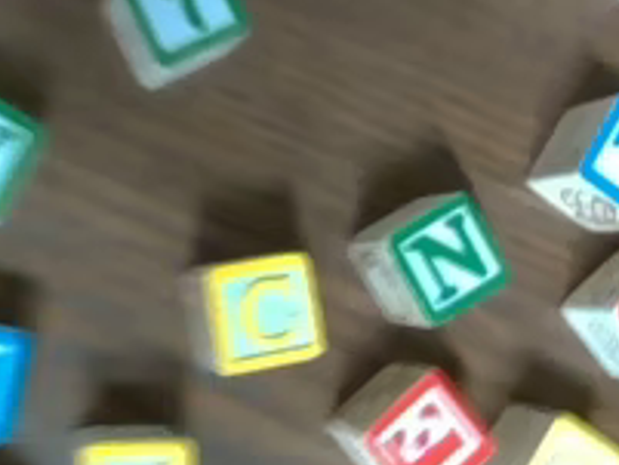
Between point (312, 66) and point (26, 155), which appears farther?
point (312, 66)

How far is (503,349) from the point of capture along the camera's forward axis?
0.336 metres

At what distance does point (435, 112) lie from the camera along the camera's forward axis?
333mm

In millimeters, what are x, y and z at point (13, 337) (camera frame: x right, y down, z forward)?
(-79, 28, 260)

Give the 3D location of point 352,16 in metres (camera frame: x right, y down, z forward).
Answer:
(0.012, -0.069, 0.326)

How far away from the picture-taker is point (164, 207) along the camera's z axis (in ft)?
0.999

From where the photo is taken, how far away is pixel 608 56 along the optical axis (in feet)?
1.156

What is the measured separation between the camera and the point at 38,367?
0.290m

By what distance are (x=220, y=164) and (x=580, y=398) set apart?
139 millimetres

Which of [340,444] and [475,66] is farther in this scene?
[475,66]

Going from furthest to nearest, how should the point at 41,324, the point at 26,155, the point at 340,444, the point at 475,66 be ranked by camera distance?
the point at 475,66 → the point at 340,444 → the point at 41,324 → the point at 26,155

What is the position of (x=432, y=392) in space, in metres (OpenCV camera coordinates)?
(0.033, 0.045, 0.295)

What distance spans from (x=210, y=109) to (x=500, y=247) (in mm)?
103

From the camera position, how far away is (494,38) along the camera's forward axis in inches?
13.40

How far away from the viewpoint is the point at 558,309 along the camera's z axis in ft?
1.123

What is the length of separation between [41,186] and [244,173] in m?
0.063

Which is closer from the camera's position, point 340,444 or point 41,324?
point 41,324

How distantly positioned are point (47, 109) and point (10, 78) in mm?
15

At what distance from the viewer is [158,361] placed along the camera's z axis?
0.990 ft

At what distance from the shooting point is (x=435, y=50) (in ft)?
1.096

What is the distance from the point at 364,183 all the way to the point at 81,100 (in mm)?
93

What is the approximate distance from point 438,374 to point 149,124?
112mm

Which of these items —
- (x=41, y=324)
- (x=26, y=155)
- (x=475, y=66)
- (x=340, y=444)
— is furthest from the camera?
(x=475, y=66)
